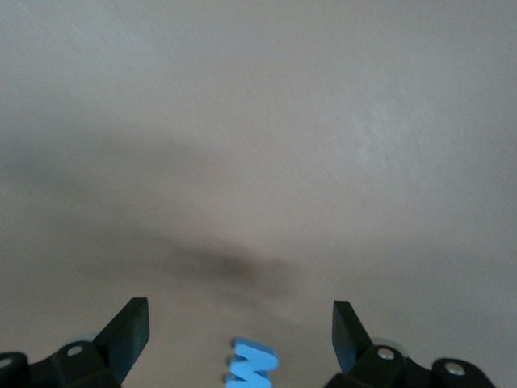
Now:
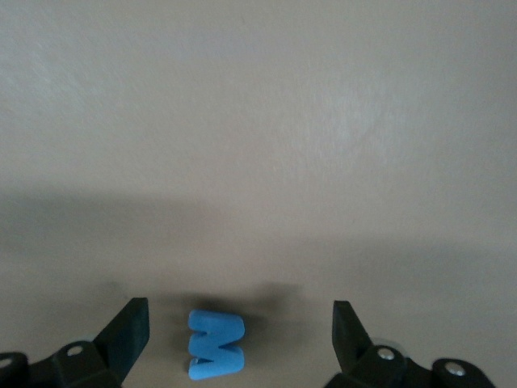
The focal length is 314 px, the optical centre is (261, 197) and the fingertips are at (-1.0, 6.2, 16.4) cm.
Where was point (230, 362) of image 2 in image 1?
[261, 384]
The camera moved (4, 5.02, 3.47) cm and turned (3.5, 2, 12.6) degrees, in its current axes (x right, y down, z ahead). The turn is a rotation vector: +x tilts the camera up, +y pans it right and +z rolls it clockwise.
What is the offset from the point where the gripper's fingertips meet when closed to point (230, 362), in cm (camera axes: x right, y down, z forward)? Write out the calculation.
Same point in image 1: (261, 384)
Lens distortion: small
Without the rotation = (261, 384) rotated by (-3.5, -2, -12.6) degrees = (294, 407)
Parallax in x = 294 - 230 = 64 px
Pixels from centre = 294 - 261 = 33 px
Depth = (focal length * move right - pixels from centre * move ahead) / parallax = (314 * 4 - 33 * 3.47) / 64 = (1256 - 114.51) / 64 = 1141.49 / 64 = 17.8 cm
Right of the camera = (x - centre x) * depth / focal length = (230 - 261) * 17.8 / 314 = -1.8 cm
Down from the camera = (y - centre y) * depth / focal length = (362 - 197) * 17.8 / 314 = 9.4 cm
From the fingertips = (right, down, depth) - fingertips = (-1.8, 9.4, 17.8) - (-1.0, 6.2, 16.4) = (-0.8, 3.2, 1.4) cm
Between the fingers? no
